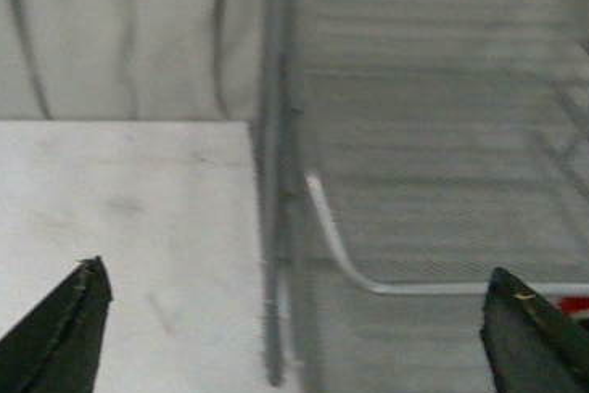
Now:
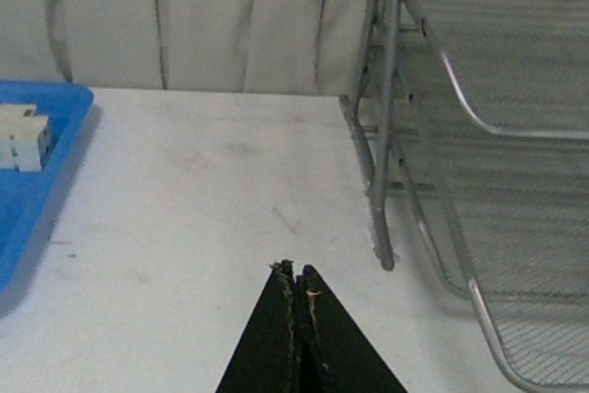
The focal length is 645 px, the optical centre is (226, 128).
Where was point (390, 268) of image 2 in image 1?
[277, 382]
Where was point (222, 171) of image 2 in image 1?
[96, 240]
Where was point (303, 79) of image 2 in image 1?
[204, 106]
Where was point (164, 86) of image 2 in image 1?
[46, 116]
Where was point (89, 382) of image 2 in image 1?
out of view
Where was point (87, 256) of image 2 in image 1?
out of view
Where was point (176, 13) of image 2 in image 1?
[43, 41]
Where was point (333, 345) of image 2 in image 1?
on the gripper
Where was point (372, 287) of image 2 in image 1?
out of view
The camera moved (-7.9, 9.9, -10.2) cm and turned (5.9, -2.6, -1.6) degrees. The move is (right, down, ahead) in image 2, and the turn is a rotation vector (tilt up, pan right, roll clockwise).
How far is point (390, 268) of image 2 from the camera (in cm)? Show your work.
Match in image 1: (277, 382)
Lens distortion: small
With the camera's turn undone = (277, 382) rotated by (-5.9, 2.6, 1.6) degrees = (301, 465)
Parallax in y = 465 - 268 = 197 px
Pixels from centre = 465 - 128 = 337 px
Depth = (focal length · move down - pixels from centre · move ahead) / parallax = (645 · 9.9 - 337 · (-10.2)) / 197 = (6385.5 - (-3437.4)) / 197 = 9822.9 / 197 = 49.9 cm
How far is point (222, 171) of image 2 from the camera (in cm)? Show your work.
Match in image 1: (96, 240)
Lens distortion: small
With the camera's turn undone = (96, 240) rotated by (-5.9, 2.6, 1.6) degrees = (120, 305)
Parallax in y = 305 - 171 = 134 px
Pixels from centre = 305 - 128 = 177 px
Depth = (focal length · move down - pixels from centre · move ahead) / parallax = (645 · 9.9 - 177 · (-10.2)) / 134 = (6385.5 - (-1805.4)) / 134 = 8190.9 / 134 = 61.1 cm
